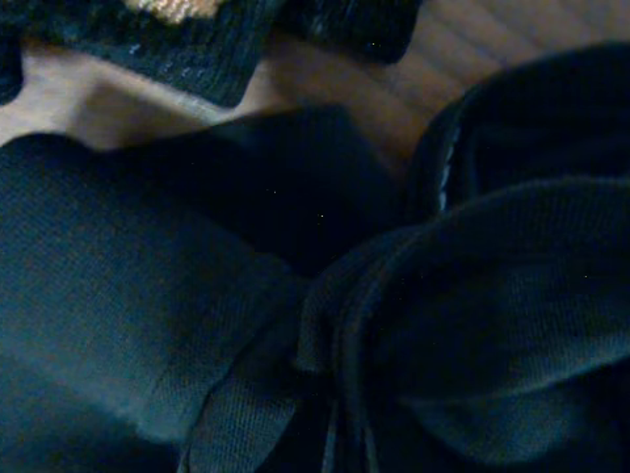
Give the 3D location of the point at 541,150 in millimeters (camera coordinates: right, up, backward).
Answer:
(66, 25, -120)

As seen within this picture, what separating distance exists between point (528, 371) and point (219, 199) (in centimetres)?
8.9

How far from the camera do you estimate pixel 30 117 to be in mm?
118

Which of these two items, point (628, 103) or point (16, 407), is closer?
point (628, 103)

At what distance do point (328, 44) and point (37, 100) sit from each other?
0.08 metres

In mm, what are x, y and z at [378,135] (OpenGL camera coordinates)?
(19, 29, -122)

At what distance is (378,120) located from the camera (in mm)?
121

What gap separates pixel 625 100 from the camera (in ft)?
0.38

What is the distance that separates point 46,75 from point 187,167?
0.04m

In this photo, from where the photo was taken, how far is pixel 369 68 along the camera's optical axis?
11.7 cm

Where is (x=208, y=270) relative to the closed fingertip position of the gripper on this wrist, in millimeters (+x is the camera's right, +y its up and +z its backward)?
(-30, 26, -5)

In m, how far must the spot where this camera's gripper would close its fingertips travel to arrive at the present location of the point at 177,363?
0.04

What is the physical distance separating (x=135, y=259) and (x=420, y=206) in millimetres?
74

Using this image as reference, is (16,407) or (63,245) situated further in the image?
(16,407)

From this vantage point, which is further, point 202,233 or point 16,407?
point 16,407

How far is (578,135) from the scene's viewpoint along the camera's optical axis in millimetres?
119

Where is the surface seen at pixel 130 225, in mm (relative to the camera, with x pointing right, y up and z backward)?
(-41, 3, -99)

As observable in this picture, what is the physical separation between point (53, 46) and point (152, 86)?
26mm

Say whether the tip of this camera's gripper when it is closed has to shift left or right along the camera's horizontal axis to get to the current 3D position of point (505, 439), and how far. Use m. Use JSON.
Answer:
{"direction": "right", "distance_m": 0.033}

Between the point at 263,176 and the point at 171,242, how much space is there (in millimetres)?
35

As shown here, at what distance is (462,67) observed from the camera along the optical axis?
0.386ft

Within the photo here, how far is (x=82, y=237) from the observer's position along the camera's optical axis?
0.318 ft

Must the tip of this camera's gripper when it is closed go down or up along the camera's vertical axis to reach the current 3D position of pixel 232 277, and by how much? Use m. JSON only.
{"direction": "up", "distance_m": 0.024}

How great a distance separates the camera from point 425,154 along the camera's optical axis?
0.391 feet

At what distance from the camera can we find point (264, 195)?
124 mm
